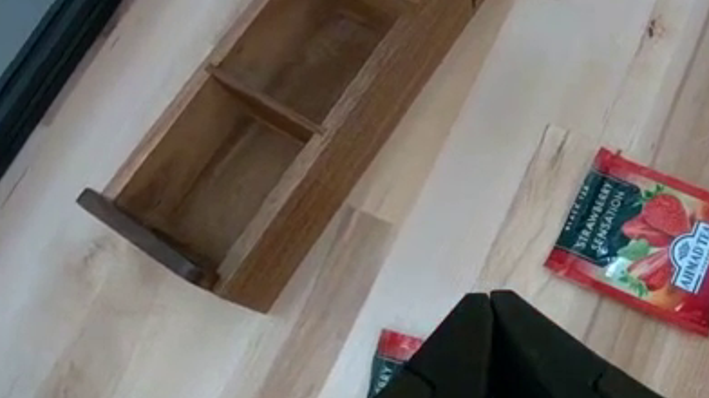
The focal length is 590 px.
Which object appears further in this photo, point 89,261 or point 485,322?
point 89,261

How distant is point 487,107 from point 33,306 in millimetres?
258

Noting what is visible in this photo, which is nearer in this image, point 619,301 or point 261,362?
point 619,301

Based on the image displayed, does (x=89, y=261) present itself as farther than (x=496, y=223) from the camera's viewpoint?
Yes

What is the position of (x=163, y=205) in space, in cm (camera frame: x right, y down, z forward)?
(-9.2, 0.4, 30.4)

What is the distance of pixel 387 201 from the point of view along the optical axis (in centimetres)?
29.4

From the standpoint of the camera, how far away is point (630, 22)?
291mm

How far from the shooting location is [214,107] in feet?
0.991

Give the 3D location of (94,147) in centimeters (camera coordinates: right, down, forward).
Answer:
(-14.4, -2.9, 35.4)

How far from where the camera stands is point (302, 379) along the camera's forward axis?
27.6 centimetres

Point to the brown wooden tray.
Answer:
(292, 104)

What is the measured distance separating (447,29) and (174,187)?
15.8 centimetres

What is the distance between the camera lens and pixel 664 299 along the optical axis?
0.785ft

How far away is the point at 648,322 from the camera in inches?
9.48

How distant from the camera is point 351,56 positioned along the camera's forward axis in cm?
31.7

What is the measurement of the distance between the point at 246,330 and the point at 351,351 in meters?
0.054

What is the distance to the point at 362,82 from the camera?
26.6 centimetres

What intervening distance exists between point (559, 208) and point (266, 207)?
135 mm
